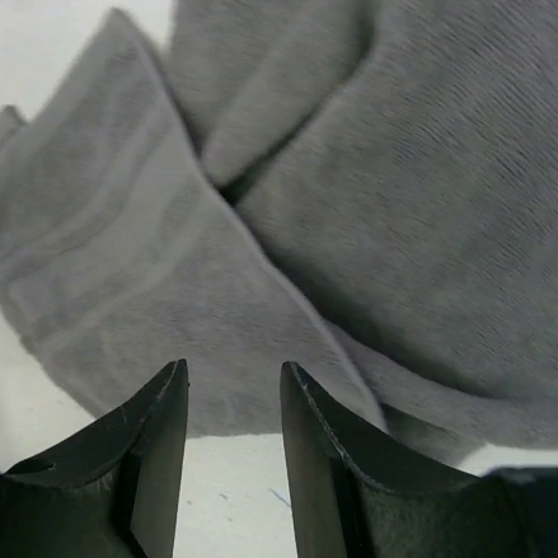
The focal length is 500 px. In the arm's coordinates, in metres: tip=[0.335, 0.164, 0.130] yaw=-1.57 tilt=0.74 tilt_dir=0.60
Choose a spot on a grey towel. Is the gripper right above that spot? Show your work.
Grey towel: pixel (409, 162)
Spot straight below the gripper: (310, 314)
Error right in the picture ≈ 0.034 m
Error up in the picture ≈ 0.061 m
Picture right, in the arm's axes = (cos(yaw), sin(yaw)) = (cos(-1.57), sin(-1.57)) = (0.001, -1.000)
Picture up, in the arm's axes = (-sin(yaw), cos(yaw)) = (1.000, 0.001)
Move = error right × picture right + error up × picture up = 0.034 × (0.001, -1.000) + 0.061 × (1.000, 0.001) = (0.061, -0.034) m
Target = tip + move = (0.335, 0.164) + (0.061, -0.034) = (0.396, 0.130) m
Distance to move = √(0.061² + (-0.034)²) = 0.070 m
Lined up (within 0.02 m)? 0.070 ≥ 0.02, so no
